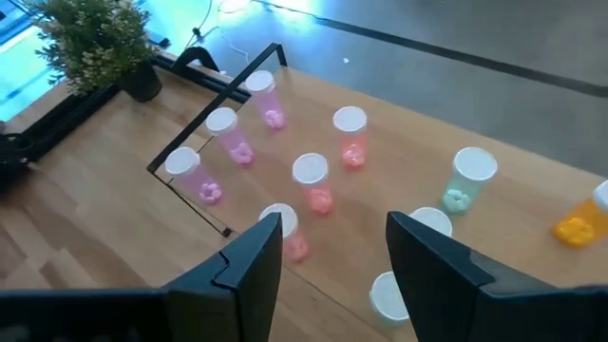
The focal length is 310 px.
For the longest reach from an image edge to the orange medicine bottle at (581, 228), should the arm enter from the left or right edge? Left
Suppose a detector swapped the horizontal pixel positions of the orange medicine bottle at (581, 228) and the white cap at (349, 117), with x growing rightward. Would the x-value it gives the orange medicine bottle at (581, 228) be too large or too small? Too small
